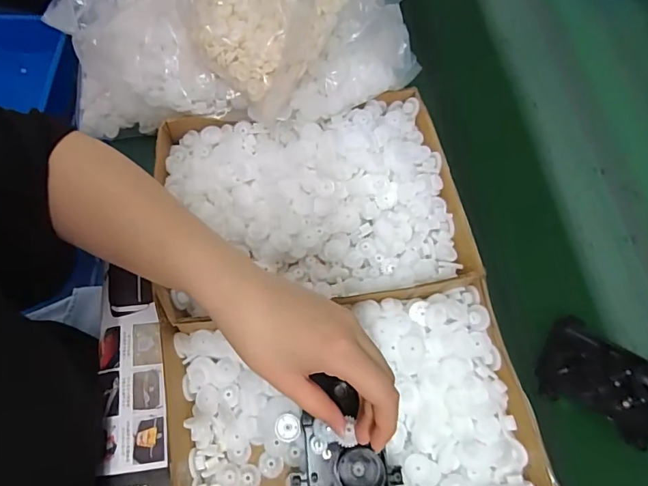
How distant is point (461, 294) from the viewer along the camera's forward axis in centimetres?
40.6

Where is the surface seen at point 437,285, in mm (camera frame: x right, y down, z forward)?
(93, 35, 386)

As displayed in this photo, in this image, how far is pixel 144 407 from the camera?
369 mm

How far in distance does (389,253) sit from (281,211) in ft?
0.346

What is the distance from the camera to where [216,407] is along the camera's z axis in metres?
0.368

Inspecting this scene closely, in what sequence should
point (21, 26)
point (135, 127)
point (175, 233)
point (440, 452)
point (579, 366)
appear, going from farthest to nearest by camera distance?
point (21, 26), point (135, 127), point (579, 366), point (440, 452), point (175, 233)

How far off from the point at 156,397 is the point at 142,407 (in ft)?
0.044

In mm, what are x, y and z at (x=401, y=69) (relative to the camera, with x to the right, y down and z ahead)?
(73, -165, 439)

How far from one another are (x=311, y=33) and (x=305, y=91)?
1.99 inches

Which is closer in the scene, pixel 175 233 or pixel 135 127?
pixel 175 233

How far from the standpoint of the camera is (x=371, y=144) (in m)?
0.423

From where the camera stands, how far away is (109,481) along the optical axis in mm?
343

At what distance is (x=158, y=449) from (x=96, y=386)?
74 millimetres

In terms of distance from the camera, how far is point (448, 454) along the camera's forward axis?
35.3 cm

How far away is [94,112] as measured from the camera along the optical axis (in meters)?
0.463

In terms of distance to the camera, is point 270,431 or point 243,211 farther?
point 243,211

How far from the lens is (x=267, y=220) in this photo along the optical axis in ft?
1.365

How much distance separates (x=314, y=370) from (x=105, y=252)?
0.621 feet

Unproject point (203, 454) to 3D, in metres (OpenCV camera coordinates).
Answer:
(-0.095, 0.167, 0.348)

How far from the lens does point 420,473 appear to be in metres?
0.353

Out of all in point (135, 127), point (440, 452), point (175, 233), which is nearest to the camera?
point (175, 233)

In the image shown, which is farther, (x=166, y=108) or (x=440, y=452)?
(x=166, y=108)

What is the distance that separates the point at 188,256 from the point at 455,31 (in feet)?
1.477
